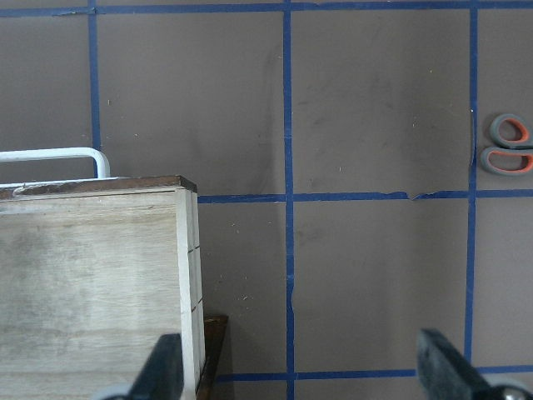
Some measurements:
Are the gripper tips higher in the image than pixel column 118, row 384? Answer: Yes.
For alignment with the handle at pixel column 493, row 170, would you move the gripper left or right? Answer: Right, as far as I can tell.
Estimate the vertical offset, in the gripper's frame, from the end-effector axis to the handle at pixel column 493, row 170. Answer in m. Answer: You'd move 0.062 meters up.
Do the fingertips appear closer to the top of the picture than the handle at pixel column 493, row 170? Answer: No.
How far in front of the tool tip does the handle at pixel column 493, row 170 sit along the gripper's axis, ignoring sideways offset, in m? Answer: That'd be 0.339 meters.
